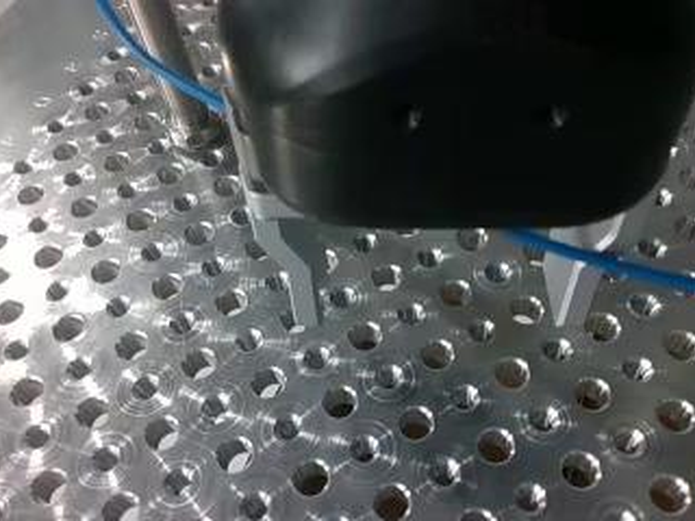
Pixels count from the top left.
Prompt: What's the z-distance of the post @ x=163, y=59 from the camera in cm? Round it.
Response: 20

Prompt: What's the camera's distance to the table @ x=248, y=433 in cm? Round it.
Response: 17

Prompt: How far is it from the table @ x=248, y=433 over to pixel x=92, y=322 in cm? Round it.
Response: 6

